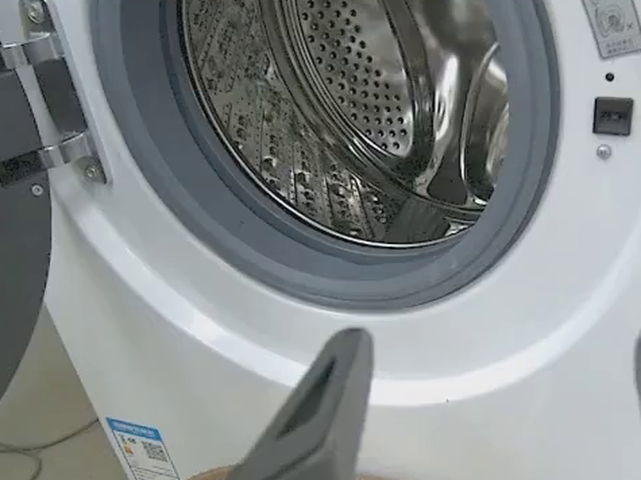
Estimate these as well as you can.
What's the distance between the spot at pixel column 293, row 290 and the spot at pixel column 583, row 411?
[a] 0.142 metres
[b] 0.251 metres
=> b
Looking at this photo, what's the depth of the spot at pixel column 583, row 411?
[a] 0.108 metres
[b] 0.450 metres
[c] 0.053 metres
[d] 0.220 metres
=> b
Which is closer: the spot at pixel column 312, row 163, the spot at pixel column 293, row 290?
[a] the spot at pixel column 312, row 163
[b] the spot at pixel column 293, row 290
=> b
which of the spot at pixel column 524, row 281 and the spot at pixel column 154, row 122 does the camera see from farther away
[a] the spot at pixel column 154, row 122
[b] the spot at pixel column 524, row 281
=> a
